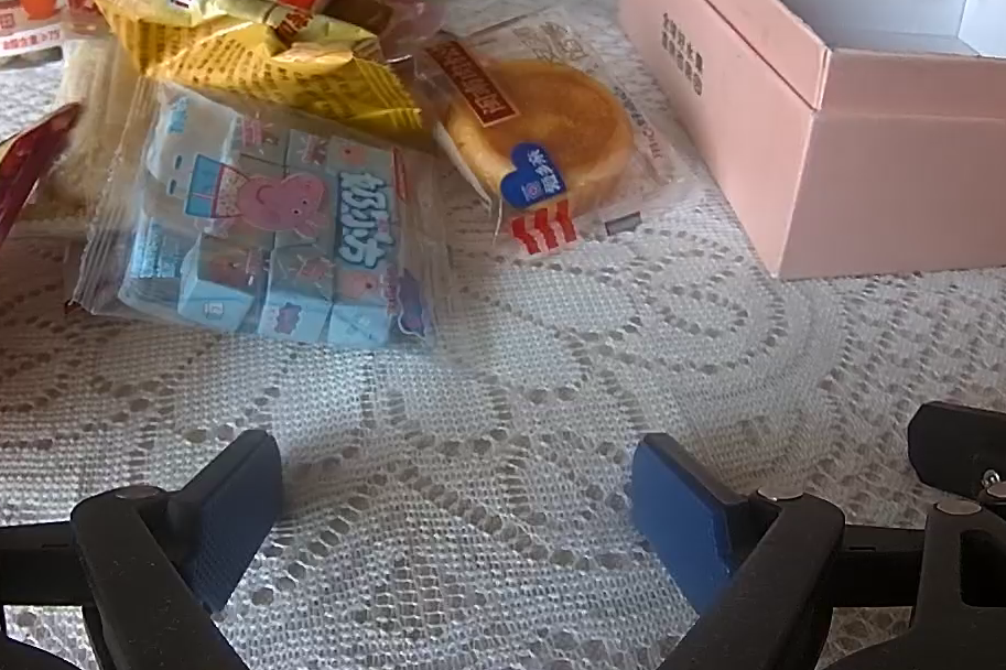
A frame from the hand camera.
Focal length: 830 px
The breadth of the yellow packet is about 2.5 cm.
